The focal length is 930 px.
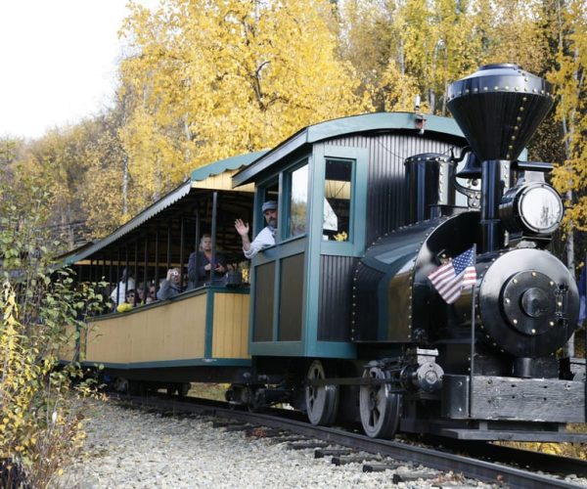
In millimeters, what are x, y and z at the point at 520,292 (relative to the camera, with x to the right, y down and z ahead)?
(1747, 372, 7129)

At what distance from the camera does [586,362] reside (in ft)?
24.1

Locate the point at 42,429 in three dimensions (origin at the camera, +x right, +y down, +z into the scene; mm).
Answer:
(-1701, 1256, 6289)

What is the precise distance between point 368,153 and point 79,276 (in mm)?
14020

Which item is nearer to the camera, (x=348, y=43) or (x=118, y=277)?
(x=118, y=277)

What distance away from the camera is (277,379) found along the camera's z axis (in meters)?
10.3

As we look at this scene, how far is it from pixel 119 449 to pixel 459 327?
3.25 m

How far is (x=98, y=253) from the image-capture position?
19.0m

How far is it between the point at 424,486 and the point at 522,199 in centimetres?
247

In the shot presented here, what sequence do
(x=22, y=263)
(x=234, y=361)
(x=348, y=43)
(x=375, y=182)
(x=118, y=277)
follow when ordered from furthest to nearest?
(x=348, y=43) > (x=118, y=277) > (x=234, y=361) > (x=375, y=182) > (x=22, y=263)

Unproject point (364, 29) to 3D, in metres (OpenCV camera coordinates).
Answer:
(3.07, -9.29, 40.16)

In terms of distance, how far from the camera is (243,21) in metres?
18.1

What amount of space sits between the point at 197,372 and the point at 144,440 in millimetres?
2975

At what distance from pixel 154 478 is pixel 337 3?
1662 inches

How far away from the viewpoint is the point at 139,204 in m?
35.3

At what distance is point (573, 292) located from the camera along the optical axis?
7.45m

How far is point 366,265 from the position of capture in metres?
8.75

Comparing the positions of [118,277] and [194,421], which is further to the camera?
[118,277]

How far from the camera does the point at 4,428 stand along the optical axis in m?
5.83

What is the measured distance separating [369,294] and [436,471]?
7.79ft

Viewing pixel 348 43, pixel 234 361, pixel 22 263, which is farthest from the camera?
pixel 348 43

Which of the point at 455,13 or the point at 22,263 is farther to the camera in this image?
the point at 455,13

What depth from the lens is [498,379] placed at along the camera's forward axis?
692cm
